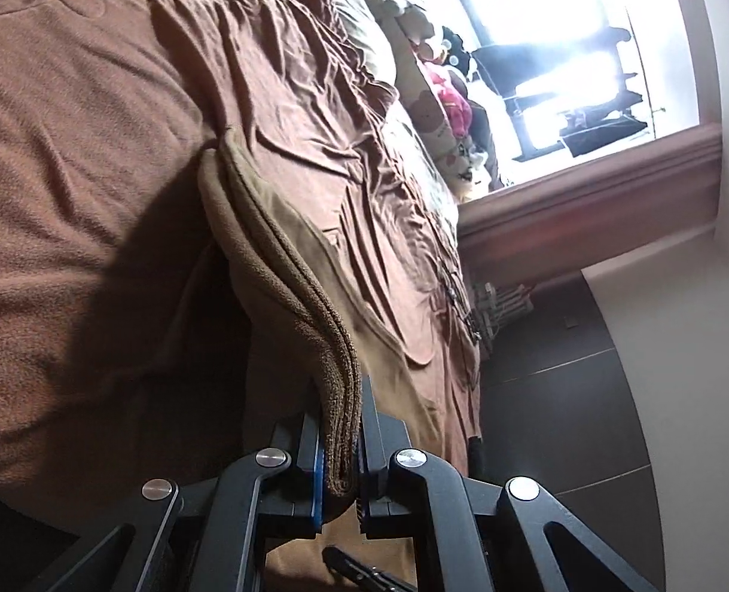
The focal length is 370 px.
From the camera, the spot at x=534, y=312 is more distant than the spot at x=224, y=393 by 1.9 m.
From the camera, the spot at x=458, y=162 is more distant than the spot at x=417, y=330 by 1.1 m.
From the camera, the spot at x=515, y=37 is more distant than the spot at x=283, y=271 by 1.7 m.
The estimated depth of the spot at x=540, y=442 from the camera is 1.6 m.
Going straight from the spot at x=458, y=162 to the spot at x=283, y=271 covers 1.9 m.
distance from the spot at x=224, y=393 to the spot at x=540, y=442 is roughly 1.8 m
The segment joining the spot at x=417, y=330 and the spot at x=515, y=37 has a length of 2.3 m.
